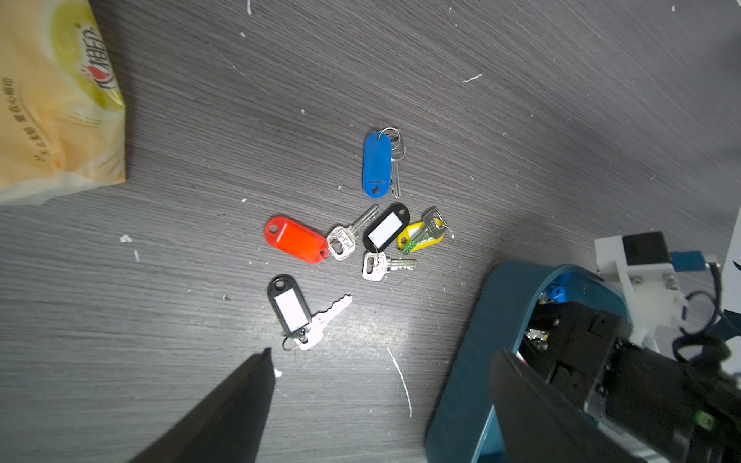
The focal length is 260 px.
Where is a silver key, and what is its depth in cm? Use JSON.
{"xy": [340, 238], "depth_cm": 21.0}
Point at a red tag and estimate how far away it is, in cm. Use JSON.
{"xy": [289, 237], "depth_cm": 19.3}
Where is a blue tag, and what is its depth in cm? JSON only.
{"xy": [376, 158], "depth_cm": 20.7}
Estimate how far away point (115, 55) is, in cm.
15.0
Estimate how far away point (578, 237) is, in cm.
32.1
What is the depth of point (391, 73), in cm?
21.2
